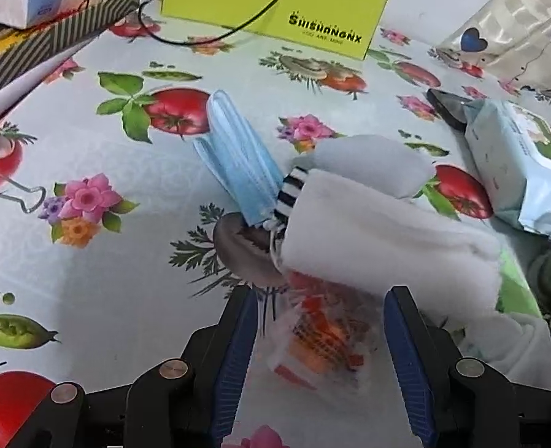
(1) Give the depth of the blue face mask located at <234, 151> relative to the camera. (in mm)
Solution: Roughly 219mm.
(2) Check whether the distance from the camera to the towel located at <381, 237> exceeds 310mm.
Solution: No.
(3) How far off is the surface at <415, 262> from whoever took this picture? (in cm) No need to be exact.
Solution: Roughly 16cm.
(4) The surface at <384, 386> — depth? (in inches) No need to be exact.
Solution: Roughly 7in.
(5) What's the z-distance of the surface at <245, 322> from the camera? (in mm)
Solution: Roughly 107mm.
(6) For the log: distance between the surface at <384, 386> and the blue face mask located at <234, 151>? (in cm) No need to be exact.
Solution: Roughly 15cm.
